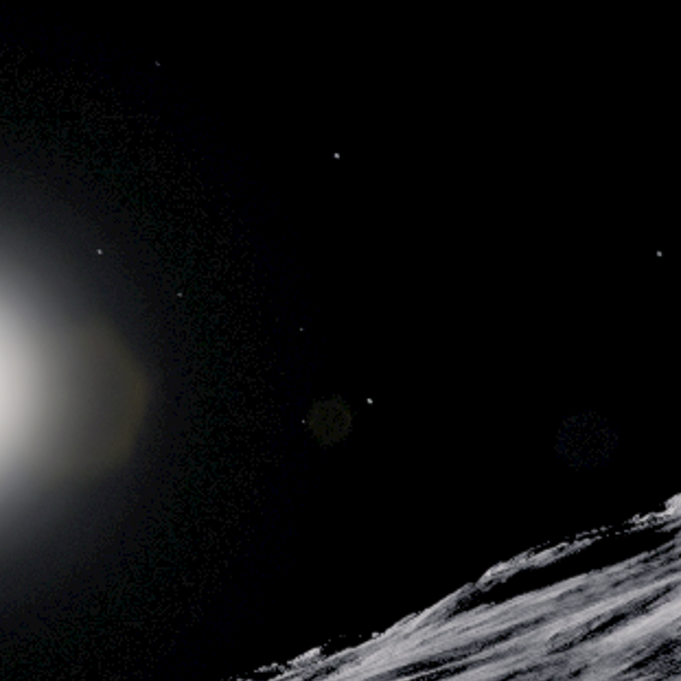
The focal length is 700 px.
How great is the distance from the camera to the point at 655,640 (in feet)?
154

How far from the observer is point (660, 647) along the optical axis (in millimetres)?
44777

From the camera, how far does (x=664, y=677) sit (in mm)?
36362

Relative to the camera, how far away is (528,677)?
50.2 m

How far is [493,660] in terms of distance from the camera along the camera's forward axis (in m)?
70.2

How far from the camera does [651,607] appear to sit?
2515 inches
